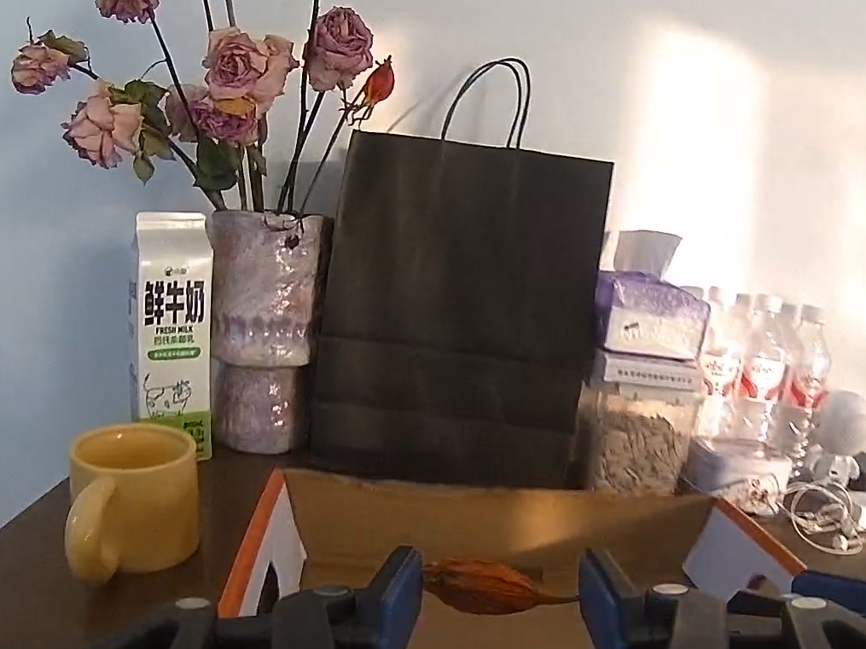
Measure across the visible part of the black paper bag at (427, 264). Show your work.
Physical size ≈ 24.9 cm
Edge pixels: (332, 253), (595, 285)
Apparent size = √((595 − 332)² + (285 − 253)²) = 265 px
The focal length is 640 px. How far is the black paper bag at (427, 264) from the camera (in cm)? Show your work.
Distance from the camera = focal length × physical size ÷ apparent size = 640 × 24.9 ÷ 265 = 60.1 cm
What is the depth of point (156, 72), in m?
0.59
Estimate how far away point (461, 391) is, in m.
0.61
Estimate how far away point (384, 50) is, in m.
0.62
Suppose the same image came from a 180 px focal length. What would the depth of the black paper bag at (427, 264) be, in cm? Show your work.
Distance from the camera = focal length × physical size ÷ apparent size = 180 × 24.9 ÷ 265 = 16.9 cm
